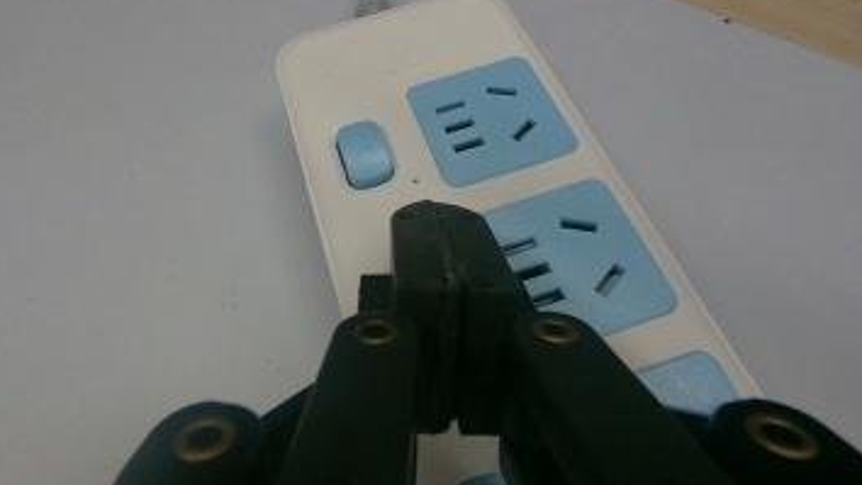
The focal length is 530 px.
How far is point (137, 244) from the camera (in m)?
0.158
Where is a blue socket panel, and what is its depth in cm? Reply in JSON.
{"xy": [493, 118], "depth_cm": 13.2}
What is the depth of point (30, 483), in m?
0.126
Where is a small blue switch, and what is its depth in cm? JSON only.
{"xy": [361, 154], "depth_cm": 12.8}
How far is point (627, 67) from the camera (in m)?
0.178
